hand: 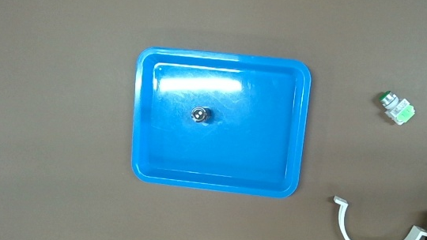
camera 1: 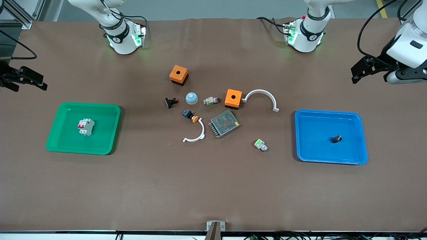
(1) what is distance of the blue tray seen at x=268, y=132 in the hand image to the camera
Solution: 61.0 centimeters
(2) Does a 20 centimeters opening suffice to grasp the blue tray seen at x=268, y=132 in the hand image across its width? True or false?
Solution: false
